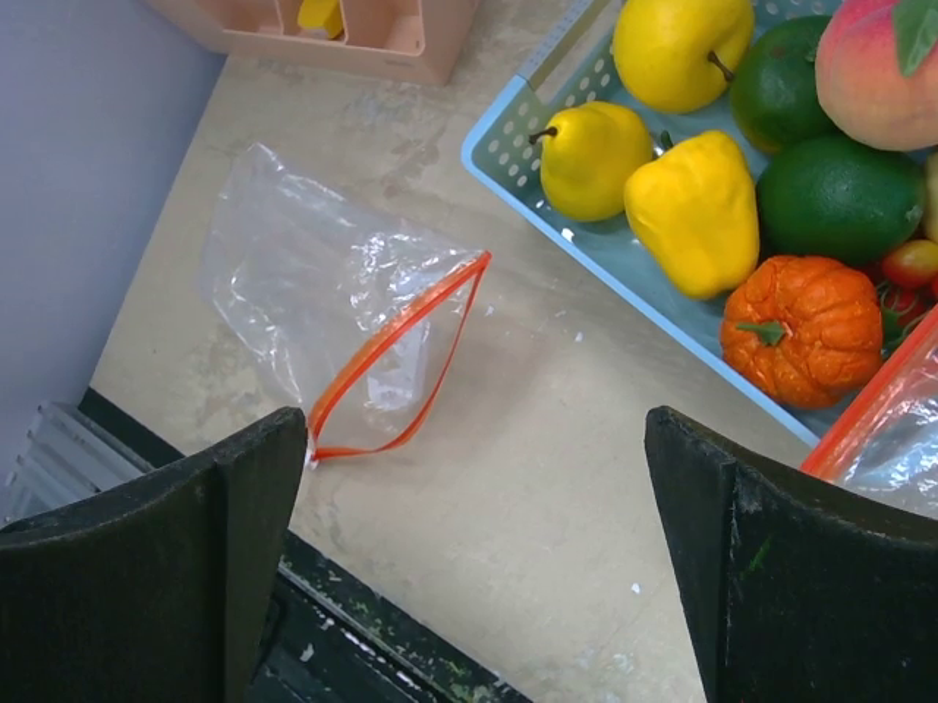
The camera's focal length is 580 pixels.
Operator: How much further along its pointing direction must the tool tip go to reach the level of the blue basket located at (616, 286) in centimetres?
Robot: Something like 14.0 cm.
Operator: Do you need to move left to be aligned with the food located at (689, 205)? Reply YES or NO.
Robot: NO
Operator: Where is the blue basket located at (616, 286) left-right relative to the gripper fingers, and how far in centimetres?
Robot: Best guess: 7.4 cm right.
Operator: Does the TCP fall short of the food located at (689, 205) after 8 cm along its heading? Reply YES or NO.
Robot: YES
